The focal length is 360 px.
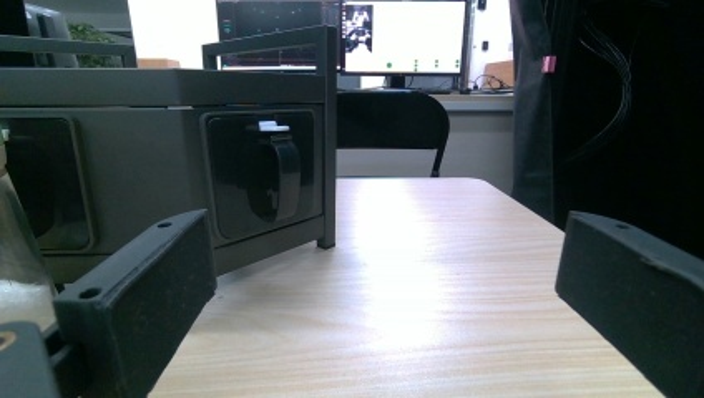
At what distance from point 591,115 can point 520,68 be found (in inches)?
11.73

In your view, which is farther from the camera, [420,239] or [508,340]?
[420,239]

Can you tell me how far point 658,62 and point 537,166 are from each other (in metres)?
0.45

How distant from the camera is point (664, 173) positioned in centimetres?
110.6

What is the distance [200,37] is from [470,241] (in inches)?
163.72

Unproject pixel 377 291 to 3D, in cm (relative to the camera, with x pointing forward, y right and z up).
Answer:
(21.8, 1.6, -5.6)

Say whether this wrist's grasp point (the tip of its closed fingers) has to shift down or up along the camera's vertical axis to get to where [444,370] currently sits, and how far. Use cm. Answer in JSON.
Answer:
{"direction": "down", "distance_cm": 6.7}

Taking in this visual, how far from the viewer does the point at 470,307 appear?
20.1cm

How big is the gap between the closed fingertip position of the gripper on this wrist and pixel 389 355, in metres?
0.08

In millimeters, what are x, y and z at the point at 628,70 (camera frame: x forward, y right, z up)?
(1155, 892, 415)

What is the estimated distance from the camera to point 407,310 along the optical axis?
0.20 meters

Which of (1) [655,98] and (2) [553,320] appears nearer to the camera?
(2) [553,320]

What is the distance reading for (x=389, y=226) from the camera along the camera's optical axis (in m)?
0.32

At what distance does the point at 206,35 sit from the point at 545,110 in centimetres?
350.7

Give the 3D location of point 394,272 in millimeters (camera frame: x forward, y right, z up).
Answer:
(239, 28, -49)

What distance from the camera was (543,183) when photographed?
1.31 m

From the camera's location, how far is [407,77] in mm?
1881

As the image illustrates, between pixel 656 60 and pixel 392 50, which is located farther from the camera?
pixel 392 50

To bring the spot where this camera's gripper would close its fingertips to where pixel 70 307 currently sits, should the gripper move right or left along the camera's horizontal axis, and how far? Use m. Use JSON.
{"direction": "left", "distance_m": 0.052}

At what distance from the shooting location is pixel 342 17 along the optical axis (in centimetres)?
176.8

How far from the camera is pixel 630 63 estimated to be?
1.16m

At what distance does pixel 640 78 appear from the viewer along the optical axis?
3.745ft

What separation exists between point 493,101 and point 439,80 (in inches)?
15.95

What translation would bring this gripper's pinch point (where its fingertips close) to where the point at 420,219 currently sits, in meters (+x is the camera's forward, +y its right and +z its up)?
(0.227, 0.056, -0.013)

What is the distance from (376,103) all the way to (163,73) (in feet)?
3.11

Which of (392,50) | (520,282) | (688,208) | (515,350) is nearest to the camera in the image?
(515,350)

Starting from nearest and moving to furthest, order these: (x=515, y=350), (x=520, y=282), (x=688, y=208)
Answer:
(x=515, y=350), (x=520, y=282), (x=688, y=208)
